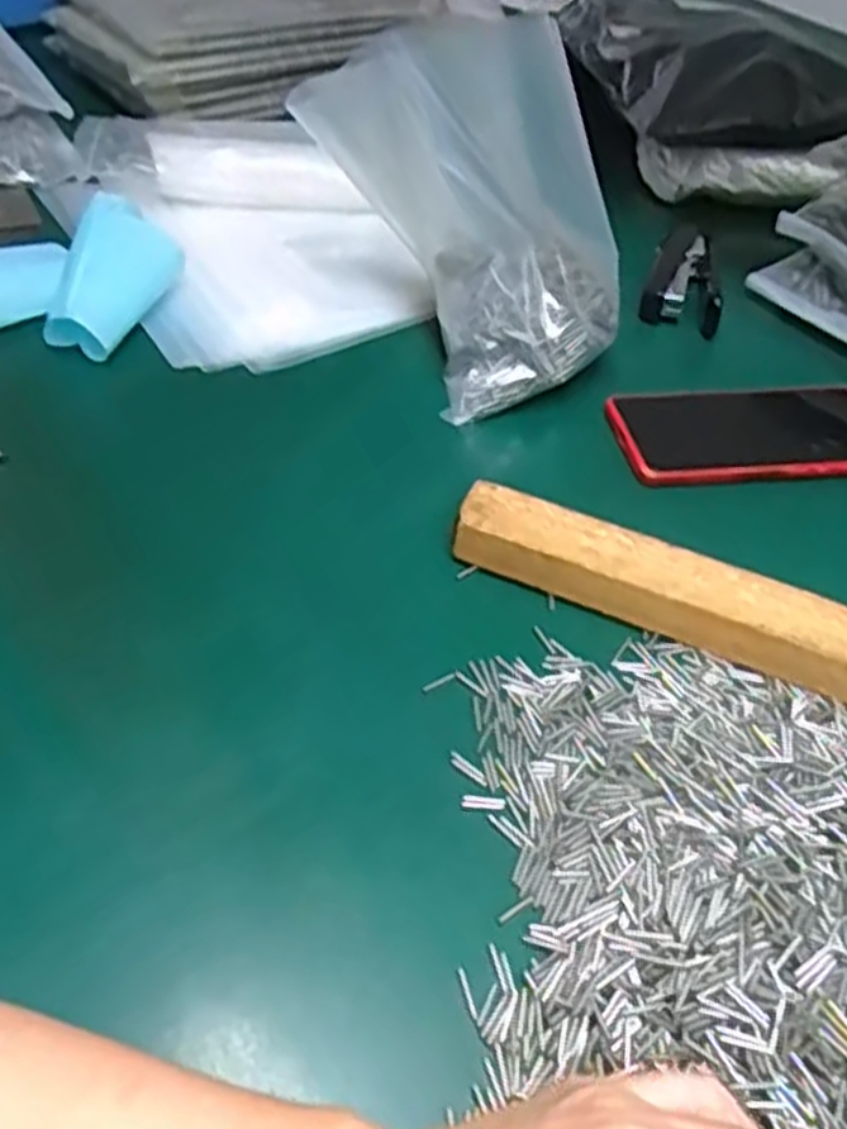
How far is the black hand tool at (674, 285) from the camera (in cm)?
69.4
